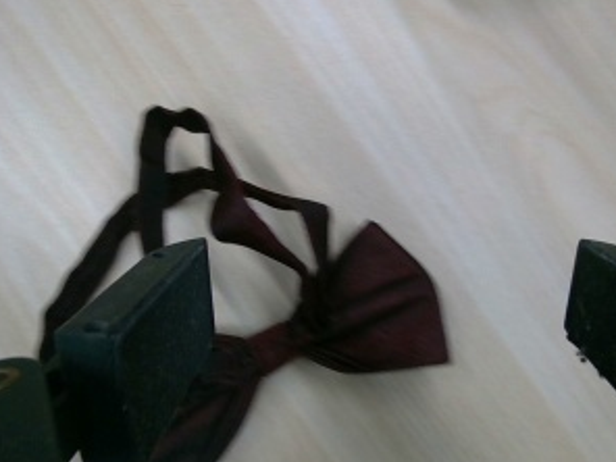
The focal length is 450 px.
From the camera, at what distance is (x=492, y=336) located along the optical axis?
0.175 meters

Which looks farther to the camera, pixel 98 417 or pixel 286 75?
pixel 286 75

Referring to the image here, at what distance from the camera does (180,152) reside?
0.588ft

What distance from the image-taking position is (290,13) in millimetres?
188

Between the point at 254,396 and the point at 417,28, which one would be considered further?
the point at 417,28

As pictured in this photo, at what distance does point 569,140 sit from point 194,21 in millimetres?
165

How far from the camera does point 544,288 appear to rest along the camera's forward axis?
0.179 m

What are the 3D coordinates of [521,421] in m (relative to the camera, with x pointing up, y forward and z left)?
(-0.076, 0.172, -0.085)

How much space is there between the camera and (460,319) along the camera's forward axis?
0.176 m

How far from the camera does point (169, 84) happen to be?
0.599 feet

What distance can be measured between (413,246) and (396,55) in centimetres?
8.1

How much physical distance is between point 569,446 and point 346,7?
0.664 feet

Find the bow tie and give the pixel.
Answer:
(358, 296)

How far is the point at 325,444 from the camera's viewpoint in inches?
6.60

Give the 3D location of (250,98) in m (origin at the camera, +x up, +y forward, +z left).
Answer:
(0.053, 0.183, 0.022)

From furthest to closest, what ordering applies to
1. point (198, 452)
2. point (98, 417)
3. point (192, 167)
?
point (192, 167)
point (198, 452)
point (98, 417)

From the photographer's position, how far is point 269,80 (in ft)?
0.605

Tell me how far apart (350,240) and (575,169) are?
0.106 metres
